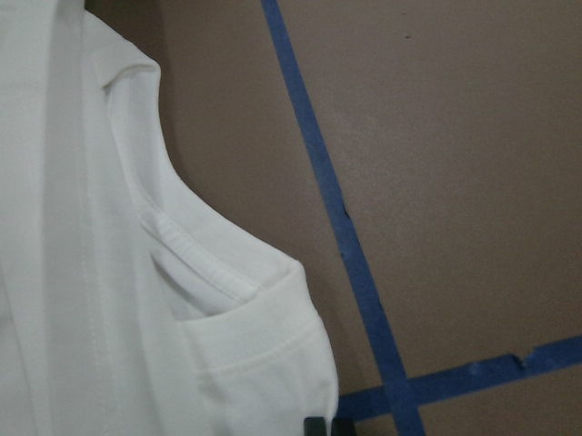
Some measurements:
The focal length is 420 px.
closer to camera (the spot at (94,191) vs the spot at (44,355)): spot at (44,355)
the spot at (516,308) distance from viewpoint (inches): 6.9
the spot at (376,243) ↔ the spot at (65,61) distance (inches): 7.5
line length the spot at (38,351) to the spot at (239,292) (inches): 3.2
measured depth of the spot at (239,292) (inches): 7.0
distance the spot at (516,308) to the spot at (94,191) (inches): 7.6
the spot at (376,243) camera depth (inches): 7.5
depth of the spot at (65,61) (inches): 8.9
